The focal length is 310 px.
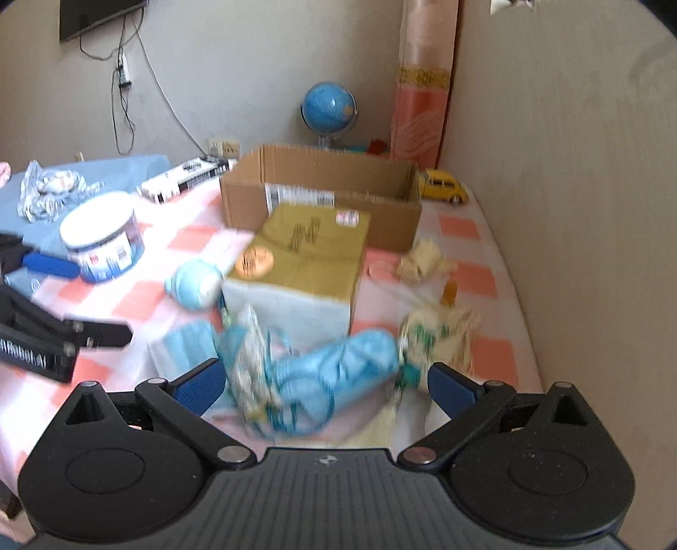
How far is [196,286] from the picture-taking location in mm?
250

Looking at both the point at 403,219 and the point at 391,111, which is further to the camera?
the point at 391,111

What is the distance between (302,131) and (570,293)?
1.285 m

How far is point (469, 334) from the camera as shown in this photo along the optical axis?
0.749ft

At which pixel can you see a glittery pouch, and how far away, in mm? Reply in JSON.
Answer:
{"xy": [250, 339], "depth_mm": 201}

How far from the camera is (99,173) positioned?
0.767 m

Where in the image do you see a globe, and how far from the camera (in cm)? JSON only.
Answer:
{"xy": [330, 110], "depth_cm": 98.8}

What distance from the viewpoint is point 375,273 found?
32.3 cm

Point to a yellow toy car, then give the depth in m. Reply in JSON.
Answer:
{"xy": [442, 191], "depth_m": 0.458}

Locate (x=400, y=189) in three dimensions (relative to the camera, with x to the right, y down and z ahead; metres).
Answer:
(0.104, -0.143, 0.424)

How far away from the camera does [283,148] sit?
422 mm

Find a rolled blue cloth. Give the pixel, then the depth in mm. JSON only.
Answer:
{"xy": [339, 360], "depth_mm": 205}

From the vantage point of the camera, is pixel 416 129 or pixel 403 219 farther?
pixel 416 129

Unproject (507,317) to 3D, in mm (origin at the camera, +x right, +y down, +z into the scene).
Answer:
(182, 27, 282)

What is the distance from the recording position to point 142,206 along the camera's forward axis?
1.426 ft

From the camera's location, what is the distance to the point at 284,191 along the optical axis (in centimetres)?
32.2

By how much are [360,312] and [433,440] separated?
0.726 feet

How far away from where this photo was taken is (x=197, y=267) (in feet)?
0.837

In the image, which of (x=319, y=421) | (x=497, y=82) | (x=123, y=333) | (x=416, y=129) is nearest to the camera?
(x=123, y=333)

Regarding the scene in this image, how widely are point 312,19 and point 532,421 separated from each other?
139.3 centimetres

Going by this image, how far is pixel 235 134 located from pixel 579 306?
1464 millimetres
